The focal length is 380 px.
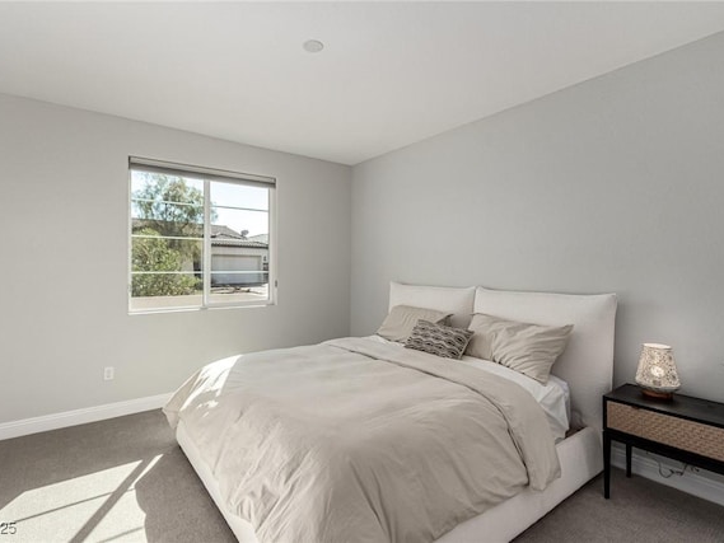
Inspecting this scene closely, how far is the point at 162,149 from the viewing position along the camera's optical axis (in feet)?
11.5

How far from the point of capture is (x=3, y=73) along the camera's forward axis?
8.36ft

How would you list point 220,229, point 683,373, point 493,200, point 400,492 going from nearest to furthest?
point 400,492 < point 683,373 < point 493,200 < point 220,229

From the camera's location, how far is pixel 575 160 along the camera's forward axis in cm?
283

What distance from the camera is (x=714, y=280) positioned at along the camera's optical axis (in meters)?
2.24

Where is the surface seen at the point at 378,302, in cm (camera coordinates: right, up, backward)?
(19, -36, -453)

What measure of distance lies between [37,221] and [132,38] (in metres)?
1.75

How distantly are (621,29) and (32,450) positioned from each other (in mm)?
4617

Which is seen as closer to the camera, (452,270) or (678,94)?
(678,94)

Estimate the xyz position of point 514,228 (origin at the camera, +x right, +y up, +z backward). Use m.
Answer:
(1.27, 0.36, -3.22)

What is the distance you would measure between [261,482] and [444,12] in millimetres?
2382

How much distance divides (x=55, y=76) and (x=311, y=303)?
3.04 metres

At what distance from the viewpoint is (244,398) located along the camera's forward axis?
202 centimetres

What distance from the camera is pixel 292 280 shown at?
4.43m

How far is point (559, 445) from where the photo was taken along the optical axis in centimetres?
222

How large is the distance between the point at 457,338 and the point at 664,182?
164 cm

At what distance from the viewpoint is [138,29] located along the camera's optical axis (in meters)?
2.10

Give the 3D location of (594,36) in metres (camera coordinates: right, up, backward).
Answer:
(1.33, 1.34, -2.22)

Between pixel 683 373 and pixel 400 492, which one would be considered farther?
pixel 683 373

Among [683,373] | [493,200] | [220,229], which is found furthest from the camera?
[220,229]

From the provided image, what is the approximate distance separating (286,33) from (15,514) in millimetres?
2975

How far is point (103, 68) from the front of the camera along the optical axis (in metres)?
2.49

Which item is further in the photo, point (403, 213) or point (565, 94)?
point (403, 213)
